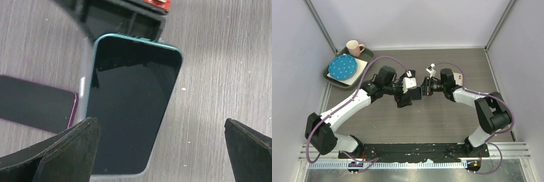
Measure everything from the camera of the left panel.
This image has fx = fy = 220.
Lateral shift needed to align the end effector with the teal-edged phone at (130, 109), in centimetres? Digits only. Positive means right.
-2.8
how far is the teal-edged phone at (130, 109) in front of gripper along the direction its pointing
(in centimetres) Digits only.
3.1
